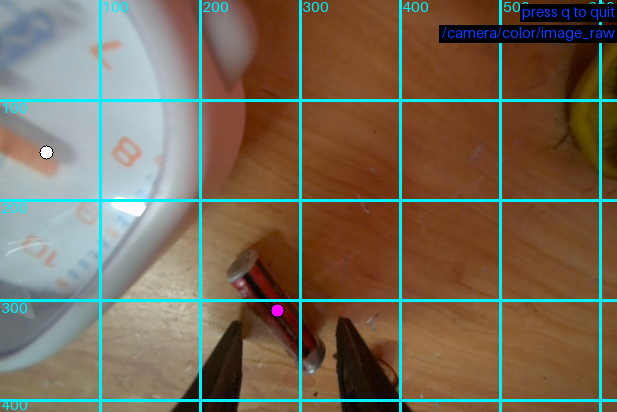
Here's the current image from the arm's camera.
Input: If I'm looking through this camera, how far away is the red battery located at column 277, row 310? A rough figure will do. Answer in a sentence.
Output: The depth is 9 cm.
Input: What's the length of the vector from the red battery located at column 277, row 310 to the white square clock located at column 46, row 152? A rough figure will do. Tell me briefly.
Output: Just about 7 cm.
